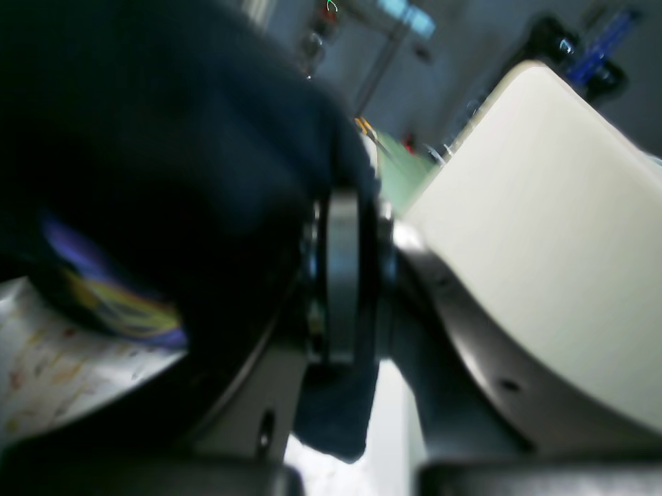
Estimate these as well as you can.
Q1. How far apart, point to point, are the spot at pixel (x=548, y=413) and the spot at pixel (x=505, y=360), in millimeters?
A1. 11 mm

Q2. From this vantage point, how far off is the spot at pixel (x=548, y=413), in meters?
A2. 0.050 m

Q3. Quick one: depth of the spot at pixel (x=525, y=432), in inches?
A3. 1.8 in

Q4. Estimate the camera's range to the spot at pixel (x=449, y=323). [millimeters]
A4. 67 mm

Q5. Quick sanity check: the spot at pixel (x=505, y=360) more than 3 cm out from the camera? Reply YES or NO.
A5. YES

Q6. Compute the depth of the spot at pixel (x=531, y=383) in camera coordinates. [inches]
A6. 2.2 in

